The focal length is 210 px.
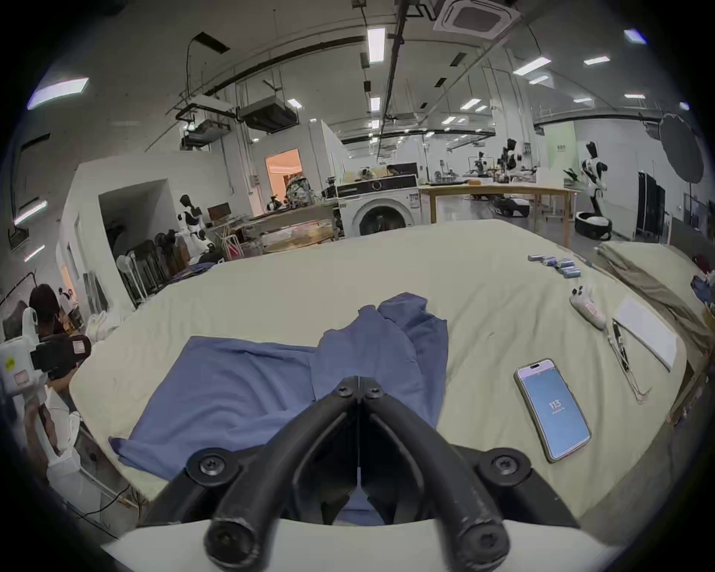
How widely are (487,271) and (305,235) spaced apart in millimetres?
1826

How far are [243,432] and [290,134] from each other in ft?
23.07

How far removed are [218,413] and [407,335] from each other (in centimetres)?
34.4

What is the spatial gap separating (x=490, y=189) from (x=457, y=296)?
142.0 centimetres

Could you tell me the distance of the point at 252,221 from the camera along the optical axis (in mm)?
1655

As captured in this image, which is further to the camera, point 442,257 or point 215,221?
point 215,221

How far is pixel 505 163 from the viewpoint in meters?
3.05

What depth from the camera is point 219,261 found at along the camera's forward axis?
3.39 metres

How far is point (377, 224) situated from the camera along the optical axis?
1544mm

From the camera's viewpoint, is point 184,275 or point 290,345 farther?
point 184,275

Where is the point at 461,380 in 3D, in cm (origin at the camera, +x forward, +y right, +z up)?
(25.9, 14.8, -13.4)

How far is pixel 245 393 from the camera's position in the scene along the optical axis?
0.954 feet

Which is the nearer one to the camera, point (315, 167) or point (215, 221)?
point (215, 221)

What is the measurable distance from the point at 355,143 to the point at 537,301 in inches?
350.61

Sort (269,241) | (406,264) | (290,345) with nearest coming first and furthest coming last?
(290,345) < (406,264) < (269,241)

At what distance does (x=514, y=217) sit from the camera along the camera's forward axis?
320.0 centimetres

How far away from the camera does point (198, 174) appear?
4.10 m

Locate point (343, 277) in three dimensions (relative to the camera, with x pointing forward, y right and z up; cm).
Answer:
(64.0, -4.4, 2.5)

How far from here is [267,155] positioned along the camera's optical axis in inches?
211.50

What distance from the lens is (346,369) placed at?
31.8cm

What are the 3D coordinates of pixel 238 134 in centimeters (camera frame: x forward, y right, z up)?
(448.6, -347.6, 440.5)

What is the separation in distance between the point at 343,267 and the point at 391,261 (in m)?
0.16

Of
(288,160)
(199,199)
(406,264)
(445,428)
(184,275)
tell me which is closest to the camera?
(445,428)
